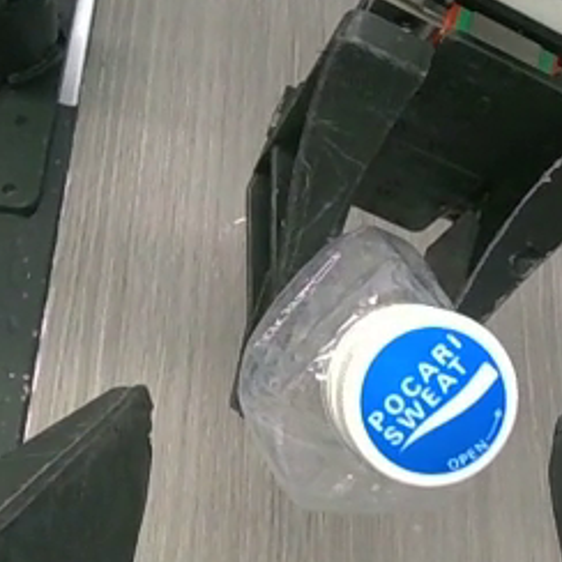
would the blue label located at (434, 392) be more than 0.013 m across yep
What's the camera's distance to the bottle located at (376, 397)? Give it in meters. 0.143
